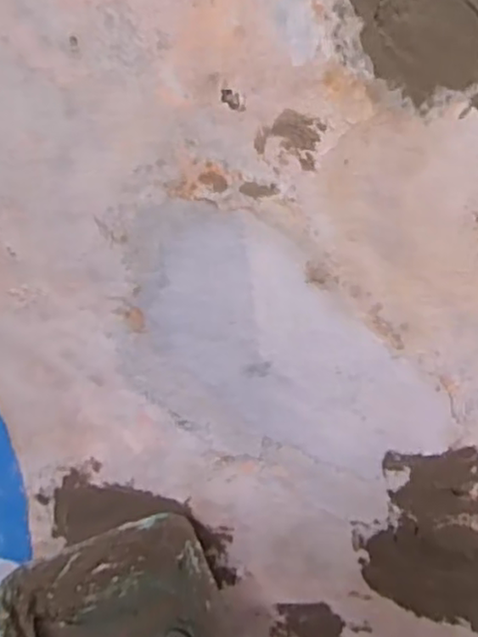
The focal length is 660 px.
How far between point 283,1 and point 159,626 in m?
0.37

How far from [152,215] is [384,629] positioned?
0.38m

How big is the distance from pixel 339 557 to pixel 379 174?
0.956 feet

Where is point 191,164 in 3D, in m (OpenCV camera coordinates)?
(-0.022, -0.076, 0.324)

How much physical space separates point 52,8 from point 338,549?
380 millimetres

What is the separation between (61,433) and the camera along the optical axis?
0.45 metres

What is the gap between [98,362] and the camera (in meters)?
0.41

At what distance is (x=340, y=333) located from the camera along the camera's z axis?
0.37m

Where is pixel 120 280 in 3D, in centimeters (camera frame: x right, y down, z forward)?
(-6.3, -2.2, 37.1)

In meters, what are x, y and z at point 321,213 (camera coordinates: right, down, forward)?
(0.042, -0.053, 0.326)

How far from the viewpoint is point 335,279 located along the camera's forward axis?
0.35 m

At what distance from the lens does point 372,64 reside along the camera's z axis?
0.28 metres

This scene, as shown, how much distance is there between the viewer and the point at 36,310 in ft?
1.30

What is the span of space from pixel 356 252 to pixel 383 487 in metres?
0.17

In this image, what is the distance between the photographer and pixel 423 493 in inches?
16.77

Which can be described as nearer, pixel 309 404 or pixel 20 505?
pixel 309 404

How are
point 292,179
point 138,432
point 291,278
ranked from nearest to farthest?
1. point 292,179
2. point 291,278
3. point 138,432

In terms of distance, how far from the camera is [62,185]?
34.4cm

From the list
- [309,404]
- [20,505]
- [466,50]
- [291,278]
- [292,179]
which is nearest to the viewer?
[466,50]

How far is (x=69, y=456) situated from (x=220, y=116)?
262 millimetres

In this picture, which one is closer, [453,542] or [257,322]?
[257,322]

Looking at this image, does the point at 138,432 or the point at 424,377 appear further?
the point at 138,432

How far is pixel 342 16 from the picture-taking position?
270 millimetres
